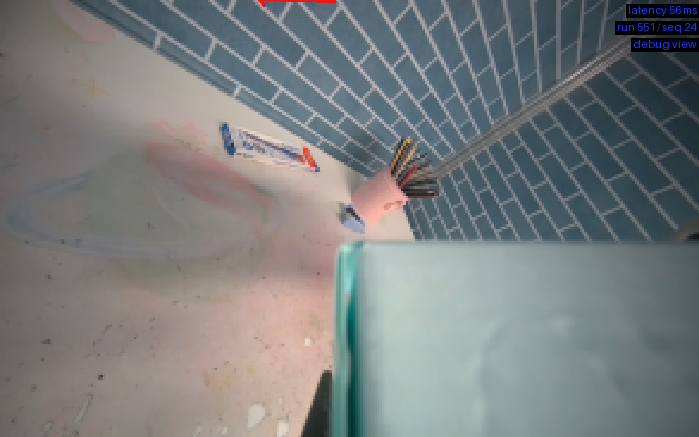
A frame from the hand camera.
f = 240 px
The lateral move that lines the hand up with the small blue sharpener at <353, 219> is 1.4 inches to the right.
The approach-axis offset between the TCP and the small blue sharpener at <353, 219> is 16.7 inches.
